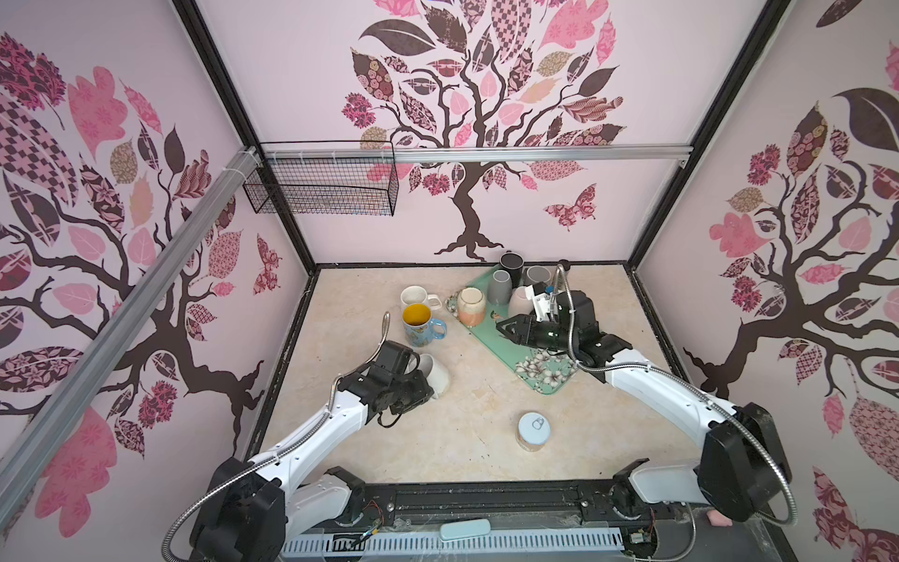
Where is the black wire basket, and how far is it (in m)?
(313, 172), 0.949 m
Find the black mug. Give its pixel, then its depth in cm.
(512, 261), 111.1 cm
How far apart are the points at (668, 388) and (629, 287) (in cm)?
74.9
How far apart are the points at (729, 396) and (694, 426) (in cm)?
55.3
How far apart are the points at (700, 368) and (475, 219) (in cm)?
80.2
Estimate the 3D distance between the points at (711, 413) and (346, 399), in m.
0.535
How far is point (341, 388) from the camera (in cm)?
58.1
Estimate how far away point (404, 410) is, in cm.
75.6
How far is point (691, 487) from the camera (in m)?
0.513
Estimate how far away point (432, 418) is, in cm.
88.3
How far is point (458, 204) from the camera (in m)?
1.105
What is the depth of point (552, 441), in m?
0.848
